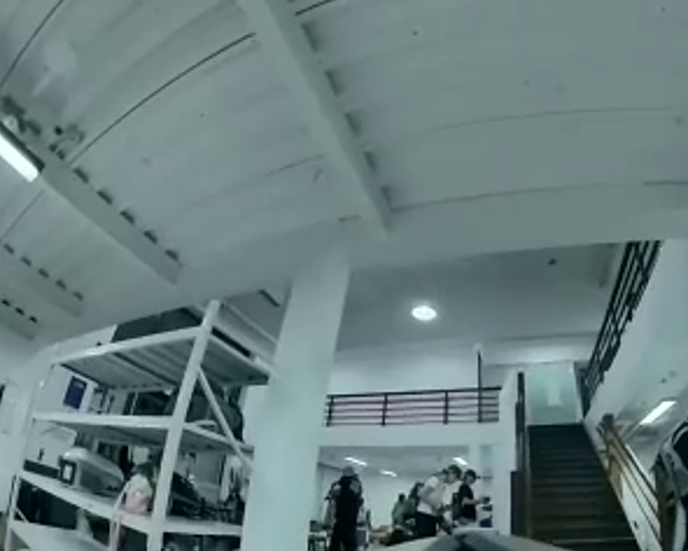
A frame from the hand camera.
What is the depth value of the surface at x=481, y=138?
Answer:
approx. 175.1 cm
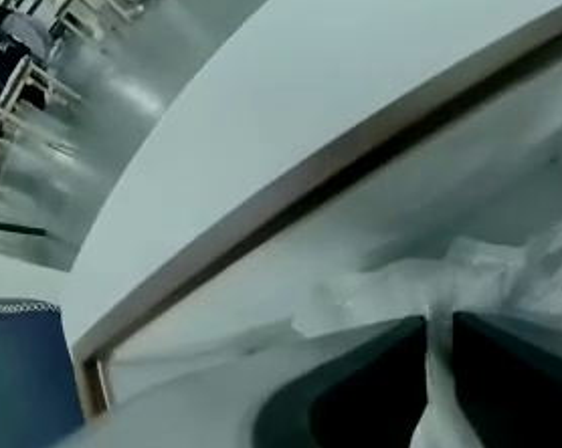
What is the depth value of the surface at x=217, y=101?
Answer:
approx. 25.0 cm
